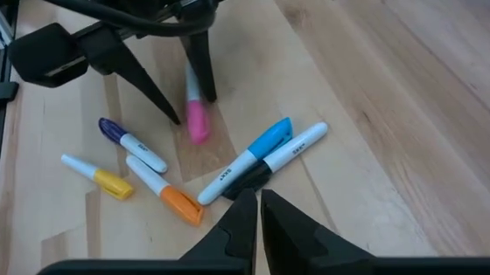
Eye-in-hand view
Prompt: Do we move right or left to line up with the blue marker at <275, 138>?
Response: right

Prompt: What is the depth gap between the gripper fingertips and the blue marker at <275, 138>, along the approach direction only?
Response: about 9.8 centimetres

